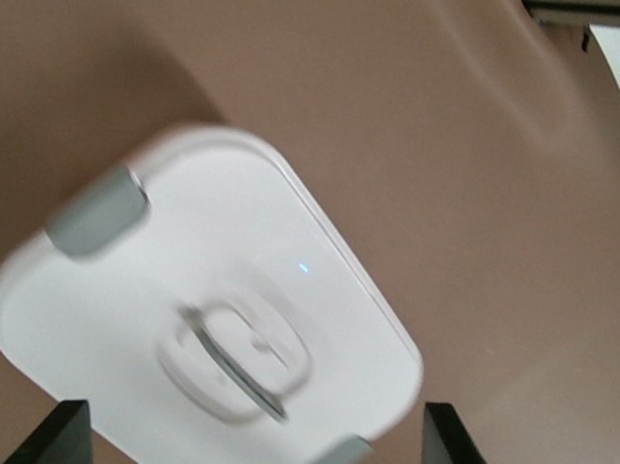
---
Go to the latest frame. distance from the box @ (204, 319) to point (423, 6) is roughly 13.8 inches
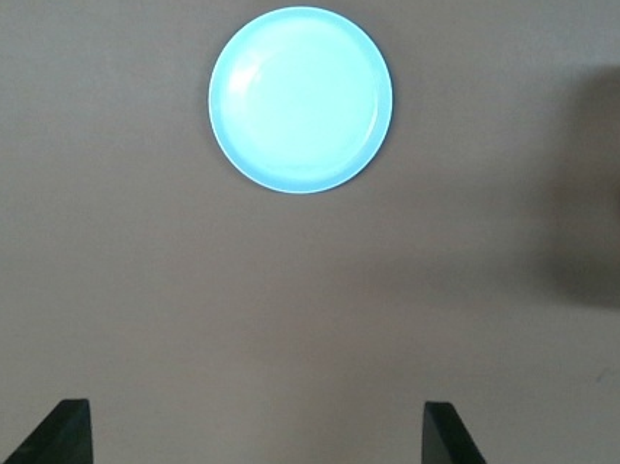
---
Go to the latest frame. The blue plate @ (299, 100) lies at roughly 22.6 inches from the camera.
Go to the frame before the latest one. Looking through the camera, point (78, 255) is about 14.1 inches away.
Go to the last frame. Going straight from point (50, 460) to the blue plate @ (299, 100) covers 19.3 inches.
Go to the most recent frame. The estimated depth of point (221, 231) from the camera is 24.0 inches.
